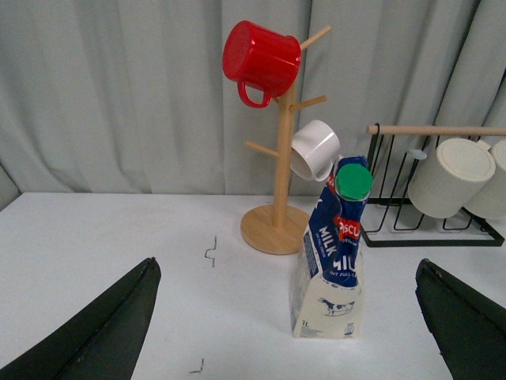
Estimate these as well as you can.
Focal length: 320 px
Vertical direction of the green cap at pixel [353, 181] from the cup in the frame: down
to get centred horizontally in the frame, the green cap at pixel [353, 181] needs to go left.
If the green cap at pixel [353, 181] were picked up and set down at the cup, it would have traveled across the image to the left.
